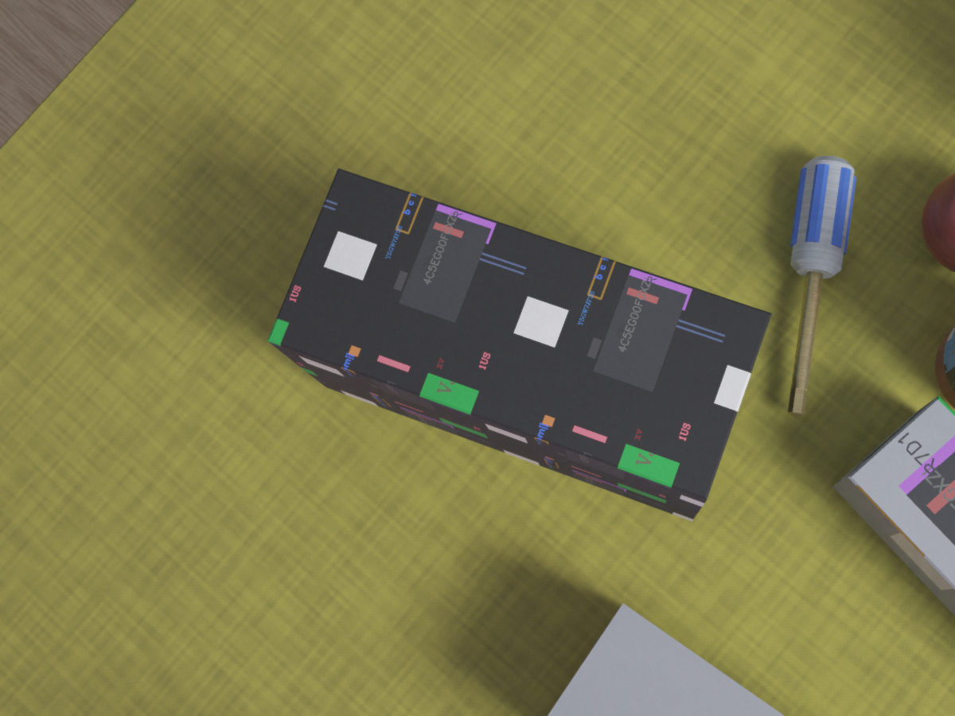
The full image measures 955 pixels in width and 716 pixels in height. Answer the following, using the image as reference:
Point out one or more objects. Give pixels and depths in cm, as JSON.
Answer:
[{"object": "screwdriver", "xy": [817, 251], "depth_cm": 51.5}]

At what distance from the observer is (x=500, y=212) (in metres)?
0.554

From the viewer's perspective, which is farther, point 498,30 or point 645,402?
point 498,30

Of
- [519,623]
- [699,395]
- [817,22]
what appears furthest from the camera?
[817,22]

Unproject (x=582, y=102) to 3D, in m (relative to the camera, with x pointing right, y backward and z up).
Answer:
(0.045, -0.560, 0.109)

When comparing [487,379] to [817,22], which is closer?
[487,379]

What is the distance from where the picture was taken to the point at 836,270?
520mm

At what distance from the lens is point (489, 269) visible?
17.78 inches

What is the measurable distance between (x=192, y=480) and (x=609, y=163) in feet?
0.719

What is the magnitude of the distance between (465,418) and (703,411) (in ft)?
0.271

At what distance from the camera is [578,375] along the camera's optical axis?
441 mm

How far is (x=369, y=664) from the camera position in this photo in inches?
20.59

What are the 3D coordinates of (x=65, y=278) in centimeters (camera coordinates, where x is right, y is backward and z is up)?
(-17.9, -57.0, 3.5)

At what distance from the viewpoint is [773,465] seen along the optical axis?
521 millimetres

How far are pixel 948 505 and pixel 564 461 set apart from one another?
0.459 feet

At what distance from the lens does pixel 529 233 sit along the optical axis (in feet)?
1.485

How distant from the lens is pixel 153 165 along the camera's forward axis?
576 mm

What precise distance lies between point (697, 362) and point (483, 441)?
0.112 meters
